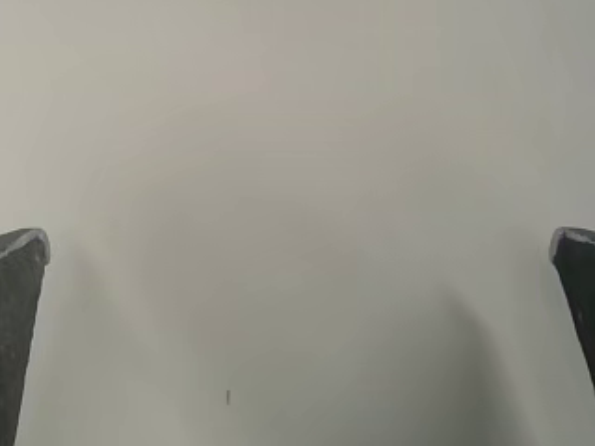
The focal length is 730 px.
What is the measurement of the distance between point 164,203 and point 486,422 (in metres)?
0.062

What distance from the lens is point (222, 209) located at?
12.6 centimetres

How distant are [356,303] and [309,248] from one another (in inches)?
0.47

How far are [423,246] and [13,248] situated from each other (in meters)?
0.068

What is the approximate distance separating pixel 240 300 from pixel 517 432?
0.047 metres

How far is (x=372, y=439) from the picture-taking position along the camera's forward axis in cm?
11.5

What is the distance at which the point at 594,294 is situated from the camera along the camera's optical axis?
0.316 feet

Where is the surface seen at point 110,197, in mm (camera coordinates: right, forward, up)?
(-32, 124, 4)

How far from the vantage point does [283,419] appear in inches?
4.49

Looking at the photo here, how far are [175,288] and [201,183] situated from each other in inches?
0.77

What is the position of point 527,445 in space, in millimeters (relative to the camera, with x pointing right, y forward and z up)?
(35, 117, -34)

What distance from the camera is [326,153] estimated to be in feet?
0.436

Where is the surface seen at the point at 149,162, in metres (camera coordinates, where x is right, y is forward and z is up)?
(-0.026, 0.127, 0.011)

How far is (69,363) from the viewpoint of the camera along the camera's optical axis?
0.368 ft

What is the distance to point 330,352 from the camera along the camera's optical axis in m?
0.119

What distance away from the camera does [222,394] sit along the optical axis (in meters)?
0.114

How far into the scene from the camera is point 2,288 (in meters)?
0.082

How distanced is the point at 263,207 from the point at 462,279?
0.117ft
